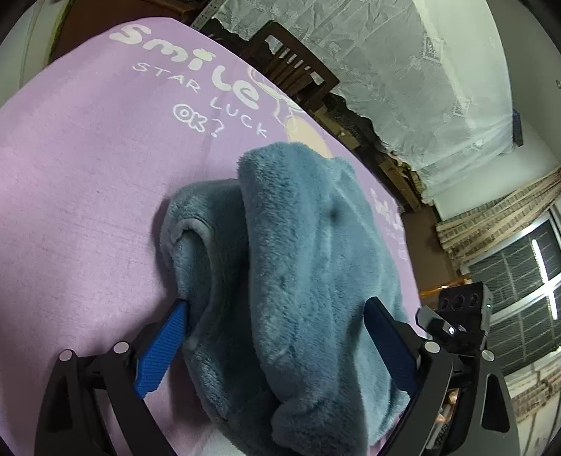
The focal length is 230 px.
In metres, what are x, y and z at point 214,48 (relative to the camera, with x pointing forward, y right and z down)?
(0.270, -0.105, -0.293)

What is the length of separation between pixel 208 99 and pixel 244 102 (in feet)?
0.210

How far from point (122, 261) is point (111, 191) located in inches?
1.76

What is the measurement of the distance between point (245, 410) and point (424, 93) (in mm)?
1288

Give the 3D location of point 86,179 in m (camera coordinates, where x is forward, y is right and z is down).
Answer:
(0.096, -0.116, -0.031)

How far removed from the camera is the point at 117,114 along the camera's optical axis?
126 mm

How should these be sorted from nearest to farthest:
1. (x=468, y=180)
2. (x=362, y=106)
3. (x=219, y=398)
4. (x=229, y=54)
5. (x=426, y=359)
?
1. (x=426, y=359)
2. (x=219, y=398)
3. (x=229, y=54)
4. (x=362, y=106)
5. (x=468, y=180)

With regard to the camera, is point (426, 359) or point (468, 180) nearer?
point (426, 359)

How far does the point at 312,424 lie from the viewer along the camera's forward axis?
0.065 m

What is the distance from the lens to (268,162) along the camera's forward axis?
0.102 m

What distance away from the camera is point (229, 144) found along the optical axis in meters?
0.212

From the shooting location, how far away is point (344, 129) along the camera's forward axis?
110.0 centimetres

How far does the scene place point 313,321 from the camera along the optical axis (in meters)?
0.087

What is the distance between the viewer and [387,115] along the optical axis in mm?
959

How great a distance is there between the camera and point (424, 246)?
1.468 meters

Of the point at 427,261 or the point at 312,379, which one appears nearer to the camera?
the point at 312,379

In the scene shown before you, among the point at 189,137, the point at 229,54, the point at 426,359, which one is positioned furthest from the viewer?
the point at 229,54

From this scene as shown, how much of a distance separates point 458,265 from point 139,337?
5.913ft

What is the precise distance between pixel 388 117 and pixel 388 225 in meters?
0.731

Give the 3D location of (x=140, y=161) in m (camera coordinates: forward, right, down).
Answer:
(0.131, -0.097, -0.048)

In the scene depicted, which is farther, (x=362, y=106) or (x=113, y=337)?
(x=362, y=106)

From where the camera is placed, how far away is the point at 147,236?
11.8cm

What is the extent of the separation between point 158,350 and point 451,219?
1.860 meters
